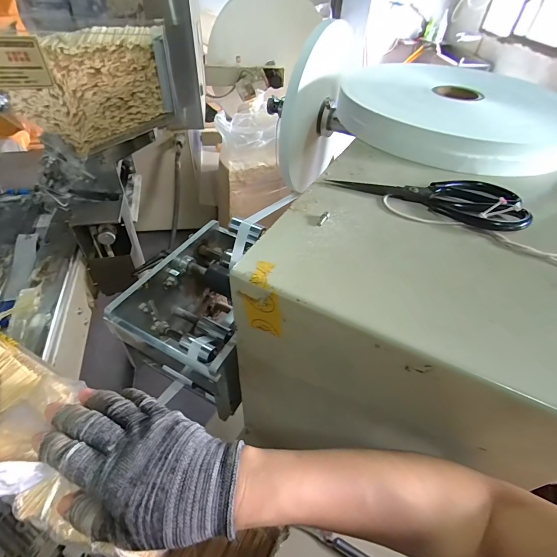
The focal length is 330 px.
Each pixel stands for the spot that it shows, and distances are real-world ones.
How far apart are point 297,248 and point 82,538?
29.7 centimetres

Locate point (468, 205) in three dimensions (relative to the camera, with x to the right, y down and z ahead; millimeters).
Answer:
(246, -95, 422)

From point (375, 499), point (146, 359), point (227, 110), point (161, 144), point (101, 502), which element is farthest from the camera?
point (227, 110)

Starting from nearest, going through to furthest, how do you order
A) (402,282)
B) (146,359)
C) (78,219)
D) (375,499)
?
(375,499)
(402,282)
(146,359)
(78,219)

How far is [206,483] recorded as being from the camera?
22.8 centimetres

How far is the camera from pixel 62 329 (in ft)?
2.924

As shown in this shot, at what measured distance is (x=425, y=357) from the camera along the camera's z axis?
0.276 metres

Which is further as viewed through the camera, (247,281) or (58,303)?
(58,303)

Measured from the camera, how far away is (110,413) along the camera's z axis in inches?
10.63

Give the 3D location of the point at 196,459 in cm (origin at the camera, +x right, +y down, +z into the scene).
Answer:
(-6.0, 13.3, 24.1)

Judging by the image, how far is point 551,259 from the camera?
14.18 inches

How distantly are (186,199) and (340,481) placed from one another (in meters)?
1.923

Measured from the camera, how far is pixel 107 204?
45.02 inches

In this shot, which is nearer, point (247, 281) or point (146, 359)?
point (247, 281)

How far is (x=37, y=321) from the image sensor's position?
0.859 meters

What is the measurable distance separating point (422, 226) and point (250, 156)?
1.462m

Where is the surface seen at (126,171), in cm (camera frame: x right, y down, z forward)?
(-65.2, -46.1, 140.0)

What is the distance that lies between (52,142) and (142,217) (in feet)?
3.405

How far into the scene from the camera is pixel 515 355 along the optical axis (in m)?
0.324

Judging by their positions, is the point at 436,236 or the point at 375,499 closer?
the point at 375,499

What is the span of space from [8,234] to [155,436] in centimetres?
124.0

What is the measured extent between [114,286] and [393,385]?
1186 mm

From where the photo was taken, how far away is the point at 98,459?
235 mm
